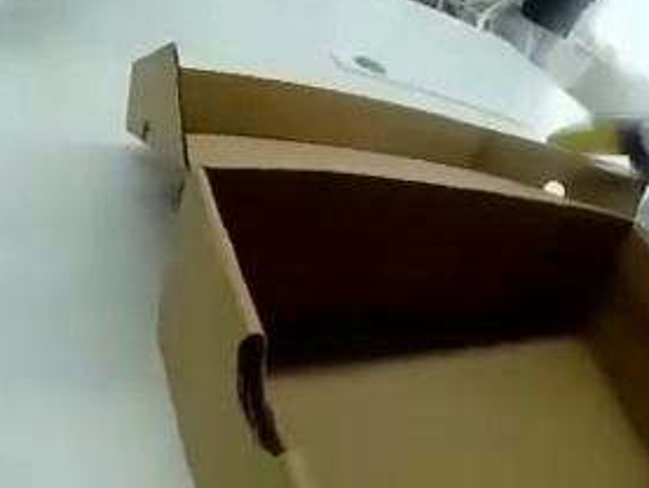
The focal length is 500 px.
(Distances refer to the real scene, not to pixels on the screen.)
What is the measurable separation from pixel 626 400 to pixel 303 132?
0.268 m

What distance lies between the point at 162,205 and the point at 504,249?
7.16 inches

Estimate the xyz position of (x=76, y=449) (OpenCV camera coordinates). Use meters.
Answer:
(-0.091, 0.072, 0.152)

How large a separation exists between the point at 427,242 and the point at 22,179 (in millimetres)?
216

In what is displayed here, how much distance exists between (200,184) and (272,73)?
0.331m

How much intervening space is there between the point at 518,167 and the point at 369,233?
0.705 feet

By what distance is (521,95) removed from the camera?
784 mm

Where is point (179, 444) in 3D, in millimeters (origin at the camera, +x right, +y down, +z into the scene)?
(-55, 74, 169)

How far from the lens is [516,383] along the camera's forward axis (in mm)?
241

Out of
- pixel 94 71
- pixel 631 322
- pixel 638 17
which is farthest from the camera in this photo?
pixel 638 17

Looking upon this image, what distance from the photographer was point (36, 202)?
22.8 cm

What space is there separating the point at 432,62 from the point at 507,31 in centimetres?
289.1

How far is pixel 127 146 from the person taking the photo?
28.7 cm

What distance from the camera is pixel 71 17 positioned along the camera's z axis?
40.9cm

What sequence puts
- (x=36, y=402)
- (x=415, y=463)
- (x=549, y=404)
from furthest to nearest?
(x=549, y=404) → (x=415, y=463) → (x=36, y=402)

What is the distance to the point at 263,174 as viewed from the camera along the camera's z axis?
6.17 inches

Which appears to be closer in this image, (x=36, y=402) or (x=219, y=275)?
(x=219, y=275)

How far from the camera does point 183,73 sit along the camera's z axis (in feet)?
0.840

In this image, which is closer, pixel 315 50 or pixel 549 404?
pixel 549 404

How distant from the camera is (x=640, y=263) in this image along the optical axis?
0.883 ft

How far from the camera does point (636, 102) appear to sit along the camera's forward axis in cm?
378.0

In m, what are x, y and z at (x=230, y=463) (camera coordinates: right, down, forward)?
(-0.025, 0.058, 0.121)
